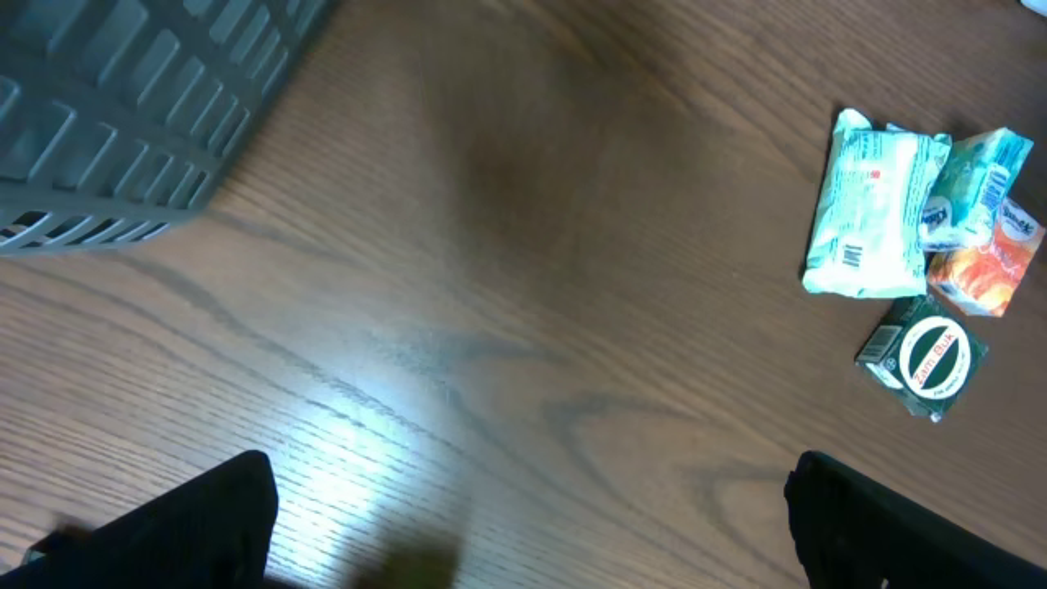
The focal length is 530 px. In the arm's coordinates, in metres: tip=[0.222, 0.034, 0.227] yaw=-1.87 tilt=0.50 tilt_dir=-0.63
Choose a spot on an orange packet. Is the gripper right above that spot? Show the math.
Orange packet: at (990, 280)
Going straight down, the gripper lands at: (458, 353)
Error right in the image ≈ 0.353 m
Error up in the image ≈ 0.049 m
Image right, in the arm's axes = (cos(yaw), sin(yaw)) = (cos(-1.87), sin(-1.87)) = (-0.295, -0.956)
Image up, in the arm's axes = (-sin(yaw), cos(yaw)) = (0.956, -0.295)
Move = error right × image right + error up × image up = 0.353 × (-0.295, -0.956) + 0.049 × (0.956, -0.295) = (-0.057, -0.352) m
Goal = tip + move = (0.222, 0.034) + (-0.057, -0.352) = (0.165, -0.318) m
Distance to move = √((-0.057)² + (-0.352)²) = 0.357 m
Lined up (within 0.02 m)? 0.357 ≥ 0.02, so no
